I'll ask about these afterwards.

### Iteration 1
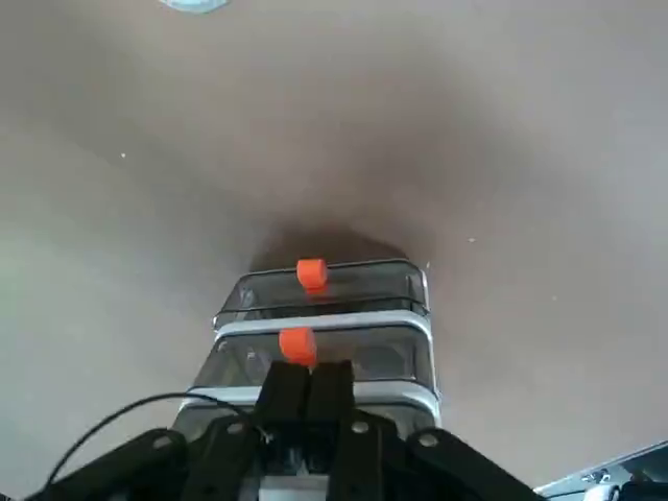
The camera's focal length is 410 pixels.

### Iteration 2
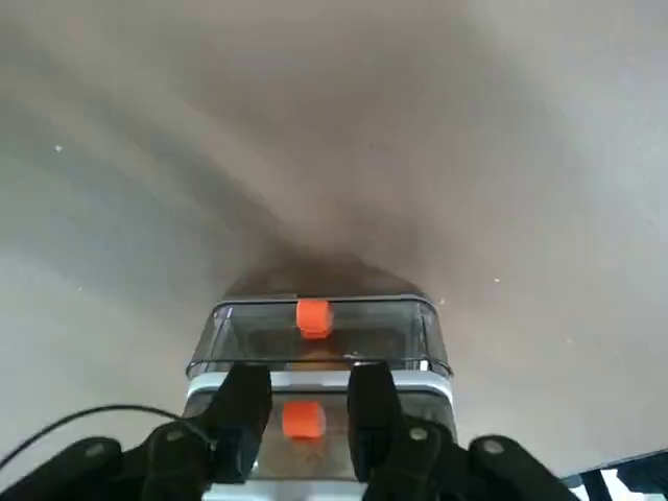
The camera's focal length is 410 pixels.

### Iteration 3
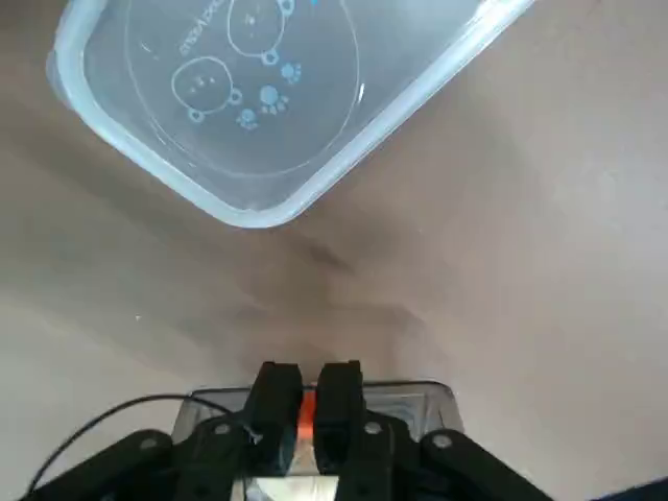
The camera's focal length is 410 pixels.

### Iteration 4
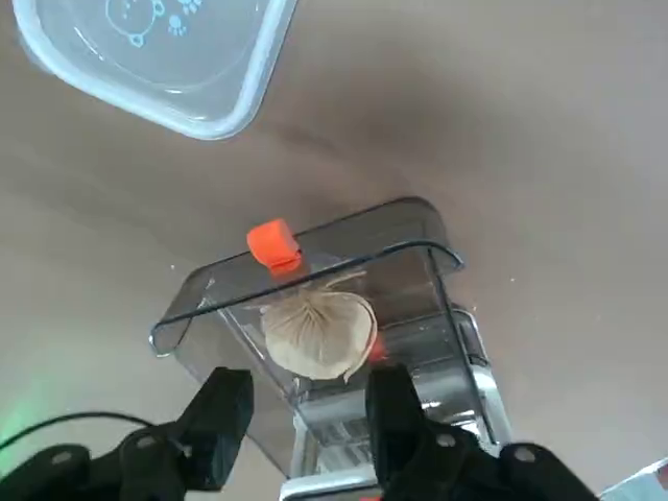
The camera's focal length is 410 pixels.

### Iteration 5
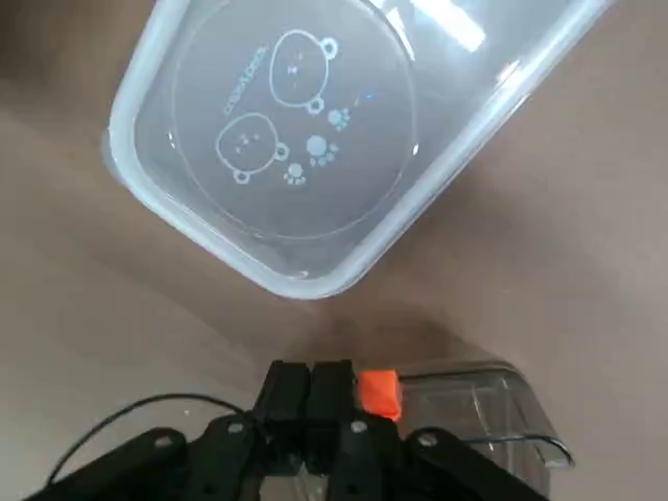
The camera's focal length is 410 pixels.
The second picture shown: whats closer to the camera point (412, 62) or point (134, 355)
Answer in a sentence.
Point (412, 62) is in front.
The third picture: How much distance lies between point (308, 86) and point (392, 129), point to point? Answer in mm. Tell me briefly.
Looks like 40 millimeters.
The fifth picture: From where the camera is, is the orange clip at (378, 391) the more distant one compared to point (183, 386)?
Nope.
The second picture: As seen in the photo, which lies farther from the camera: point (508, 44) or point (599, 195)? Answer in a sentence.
Point (599, 195) is more distant.
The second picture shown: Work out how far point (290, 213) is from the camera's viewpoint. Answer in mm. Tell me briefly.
About 193 millimeters from the camera.
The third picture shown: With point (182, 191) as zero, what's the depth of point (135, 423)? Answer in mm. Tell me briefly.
Estimated 121 millimeters.
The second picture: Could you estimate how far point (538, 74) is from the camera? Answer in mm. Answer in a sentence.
I'd estimate 147 millimeters.
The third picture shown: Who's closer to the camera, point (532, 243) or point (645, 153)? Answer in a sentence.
Point (645, 153) is nearer.
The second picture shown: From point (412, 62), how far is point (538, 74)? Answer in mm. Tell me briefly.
Just about 46 millimeters.
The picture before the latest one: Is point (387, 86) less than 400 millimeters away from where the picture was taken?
Yep.
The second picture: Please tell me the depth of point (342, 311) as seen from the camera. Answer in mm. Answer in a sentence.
The depth is 215 millimeters.
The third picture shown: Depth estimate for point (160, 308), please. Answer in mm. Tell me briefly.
Around 235 millimeters.
